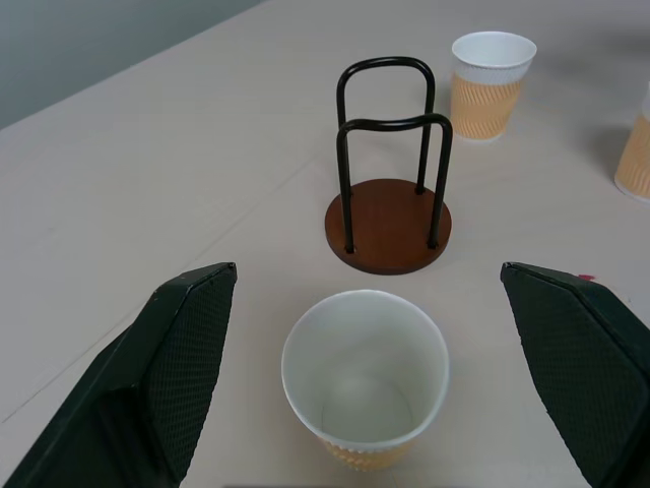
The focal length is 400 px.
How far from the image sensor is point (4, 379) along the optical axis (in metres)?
0.285

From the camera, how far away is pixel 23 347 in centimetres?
30.2

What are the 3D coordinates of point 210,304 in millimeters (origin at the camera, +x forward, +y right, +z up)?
(86, -25, -13)

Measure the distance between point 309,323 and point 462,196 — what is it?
8.63 inches

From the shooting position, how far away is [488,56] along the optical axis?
0.378 meters

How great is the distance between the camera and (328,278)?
1.028ft

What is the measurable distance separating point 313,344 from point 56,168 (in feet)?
1.365

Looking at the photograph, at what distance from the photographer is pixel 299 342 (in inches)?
7.89

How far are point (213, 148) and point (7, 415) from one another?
0.978ft

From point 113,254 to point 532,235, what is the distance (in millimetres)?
358

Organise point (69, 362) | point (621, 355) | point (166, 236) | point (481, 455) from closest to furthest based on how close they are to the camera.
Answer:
point (621, 355) < point (481, 455) < point (69, 362) < point (166, 236)

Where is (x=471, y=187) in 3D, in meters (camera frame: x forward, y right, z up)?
(0.365, 0.133, 0.052)

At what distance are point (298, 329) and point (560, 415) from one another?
5.22 inches

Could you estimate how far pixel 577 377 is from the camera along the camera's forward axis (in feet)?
0.239

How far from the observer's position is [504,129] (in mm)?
406

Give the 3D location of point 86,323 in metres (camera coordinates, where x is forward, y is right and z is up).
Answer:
(0.310, -0.187, -0.062)

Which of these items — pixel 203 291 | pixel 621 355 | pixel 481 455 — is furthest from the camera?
pixel 481 455

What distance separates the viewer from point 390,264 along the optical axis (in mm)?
307

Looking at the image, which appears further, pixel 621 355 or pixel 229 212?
pixel 229 212

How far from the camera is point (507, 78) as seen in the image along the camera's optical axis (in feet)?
1.136

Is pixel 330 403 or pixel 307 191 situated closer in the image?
pixel 330 403

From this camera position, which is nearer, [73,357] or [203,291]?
[203,291]

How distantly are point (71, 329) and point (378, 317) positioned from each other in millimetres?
247
